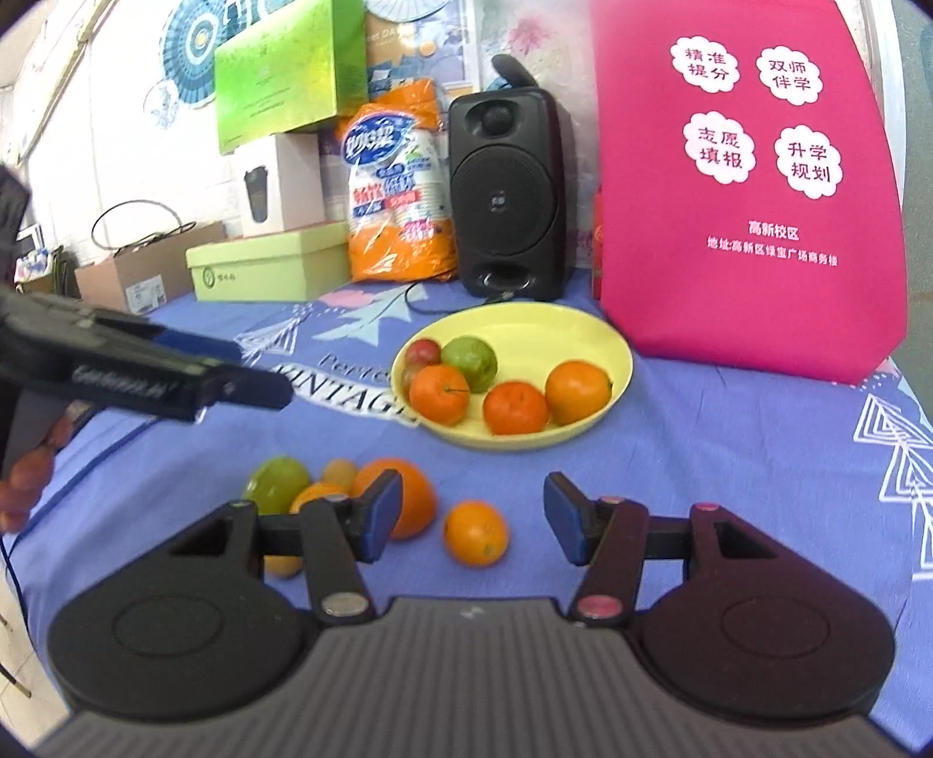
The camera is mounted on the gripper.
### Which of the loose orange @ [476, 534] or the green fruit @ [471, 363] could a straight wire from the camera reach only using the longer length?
The green fruit.

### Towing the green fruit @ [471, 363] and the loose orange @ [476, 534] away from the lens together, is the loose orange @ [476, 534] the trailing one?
Yes.

